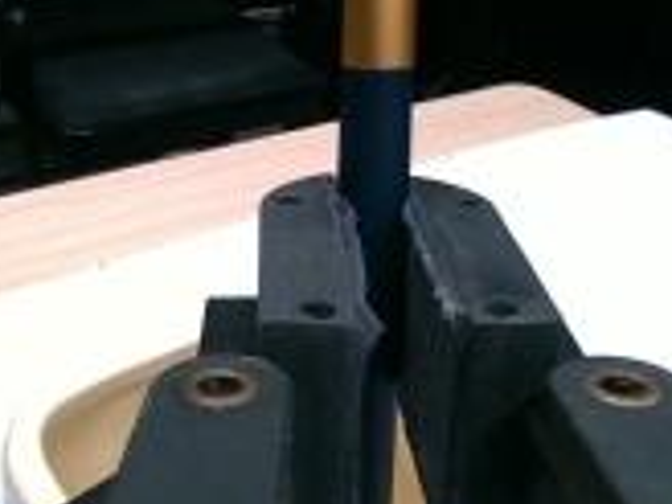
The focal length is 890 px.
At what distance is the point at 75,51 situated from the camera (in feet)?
3.774

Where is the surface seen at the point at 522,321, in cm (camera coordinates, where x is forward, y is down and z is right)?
(8.0, 0.6, 1.6)

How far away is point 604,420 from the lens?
0.229 ft

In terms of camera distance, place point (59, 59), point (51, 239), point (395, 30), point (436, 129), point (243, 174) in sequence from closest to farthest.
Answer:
point (395, 30)
point (51, 239)
point (243, 174)
point (436, 129)
point (59, 59)

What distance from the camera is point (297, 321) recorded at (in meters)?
0.079

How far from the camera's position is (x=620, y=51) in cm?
127.6

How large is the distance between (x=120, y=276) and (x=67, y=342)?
4.6 centimetres

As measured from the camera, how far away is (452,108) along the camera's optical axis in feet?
1.981

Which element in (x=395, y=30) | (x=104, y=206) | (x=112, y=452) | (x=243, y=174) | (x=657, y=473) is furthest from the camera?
(x=243, y=174)

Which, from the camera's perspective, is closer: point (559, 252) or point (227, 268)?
point (227, 268)

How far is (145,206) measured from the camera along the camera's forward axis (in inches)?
17.64

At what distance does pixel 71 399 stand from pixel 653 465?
0.101 metres

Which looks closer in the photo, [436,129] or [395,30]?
[395,30]

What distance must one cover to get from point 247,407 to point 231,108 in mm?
1081

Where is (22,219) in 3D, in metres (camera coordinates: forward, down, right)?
(0.423, -0.016, -0.151)

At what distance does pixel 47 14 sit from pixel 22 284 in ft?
3.133

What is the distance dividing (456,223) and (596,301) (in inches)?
12.16

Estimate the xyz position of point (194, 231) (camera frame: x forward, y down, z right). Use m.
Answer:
(0.433, -0.010, -0.069)

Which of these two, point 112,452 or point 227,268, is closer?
point 112,452

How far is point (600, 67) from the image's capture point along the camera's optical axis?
1.315m

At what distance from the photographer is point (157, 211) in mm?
447

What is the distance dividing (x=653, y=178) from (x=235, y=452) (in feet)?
1.564

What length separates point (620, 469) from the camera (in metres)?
0.064
